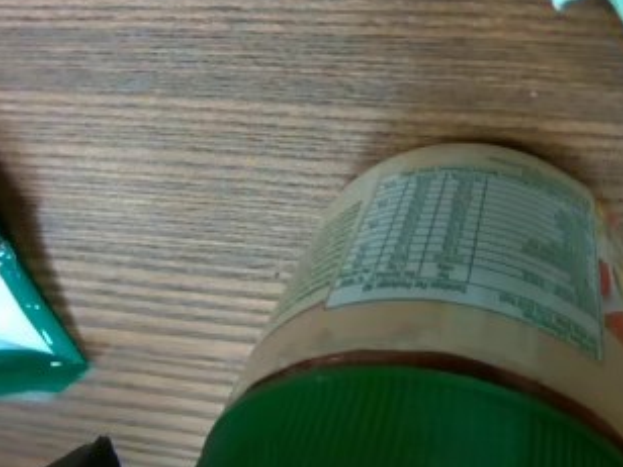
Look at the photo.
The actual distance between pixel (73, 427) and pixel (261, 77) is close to 15 cm.
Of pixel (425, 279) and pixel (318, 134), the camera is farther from pixel (318, 134).
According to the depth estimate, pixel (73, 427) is 23 cm from the camera.
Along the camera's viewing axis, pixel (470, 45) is 11 cm out.
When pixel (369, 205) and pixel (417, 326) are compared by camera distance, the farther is pixel (369, 205).
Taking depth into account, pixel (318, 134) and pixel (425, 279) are 5 cm apart.
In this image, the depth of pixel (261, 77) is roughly 13 cm.
